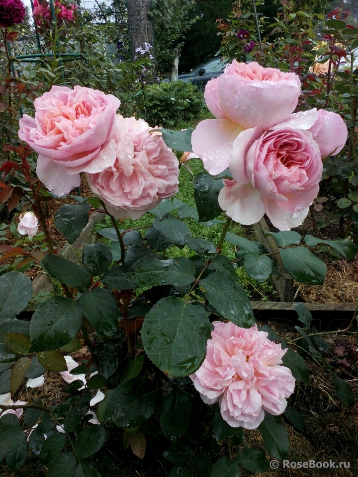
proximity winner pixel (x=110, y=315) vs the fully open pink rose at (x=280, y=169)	The fully open pink rose at (x=280, y=169)
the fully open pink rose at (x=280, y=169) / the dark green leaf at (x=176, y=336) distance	182 millimetres
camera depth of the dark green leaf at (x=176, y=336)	412 millimetres
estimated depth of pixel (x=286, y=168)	398 millimetres
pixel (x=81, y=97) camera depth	443 millimetres
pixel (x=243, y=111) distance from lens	398 millimetres
